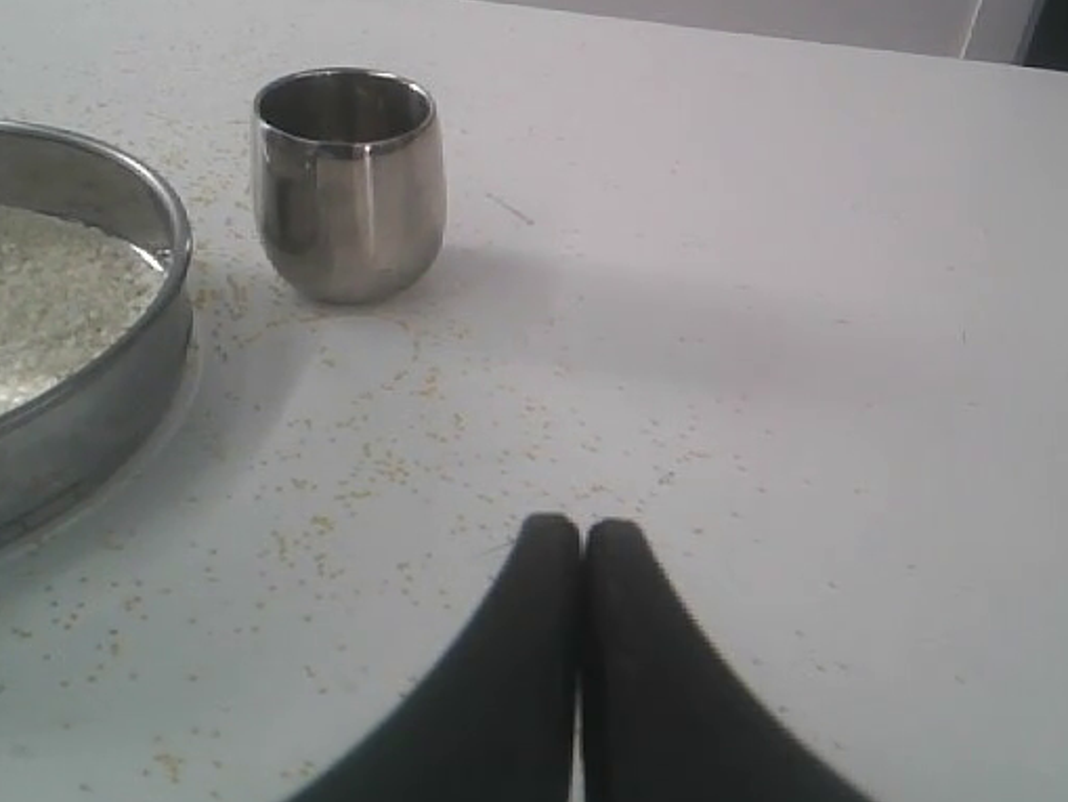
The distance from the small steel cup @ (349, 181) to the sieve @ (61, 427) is 13 centimeters.
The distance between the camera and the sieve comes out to 30 centimeters.
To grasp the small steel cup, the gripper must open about 7 centimeters.
